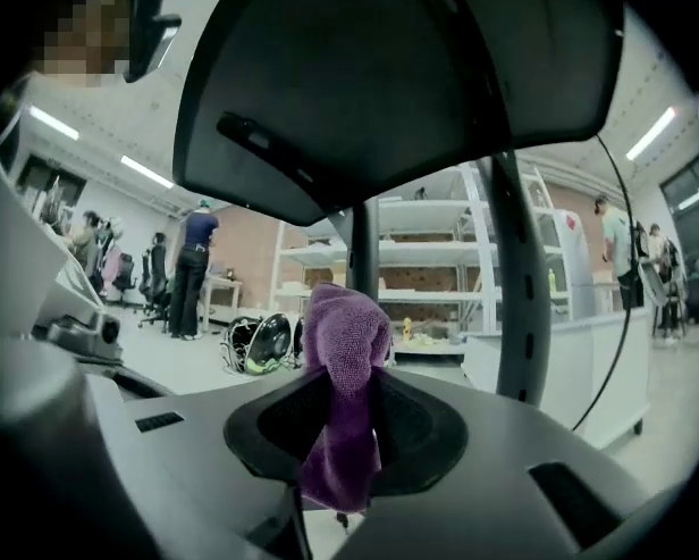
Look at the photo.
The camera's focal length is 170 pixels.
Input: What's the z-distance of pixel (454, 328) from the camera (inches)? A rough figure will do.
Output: 69 in or so.
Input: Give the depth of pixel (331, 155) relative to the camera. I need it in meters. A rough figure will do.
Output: About 0.17 m.
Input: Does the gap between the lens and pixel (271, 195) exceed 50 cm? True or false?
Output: false
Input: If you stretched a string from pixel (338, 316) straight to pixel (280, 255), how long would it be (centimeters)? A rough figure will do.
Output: Approximately 181 cm.
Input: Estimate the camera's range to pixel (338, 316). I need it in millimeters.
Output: Maybe 107 mm.
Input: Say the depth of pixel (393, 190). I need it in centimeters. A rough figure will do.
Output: Somewhere near 195 cm.
